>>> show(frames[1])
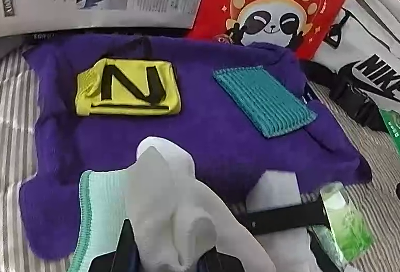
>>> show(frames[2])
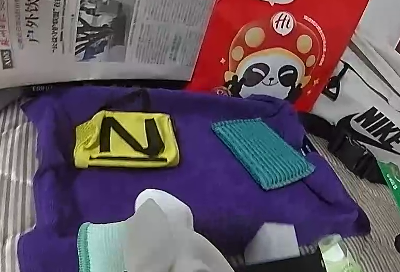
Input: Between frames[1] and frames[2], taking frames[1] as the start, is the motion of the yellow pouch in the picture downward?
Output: yes
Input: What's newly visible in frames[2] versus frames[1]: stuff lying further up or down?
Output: up
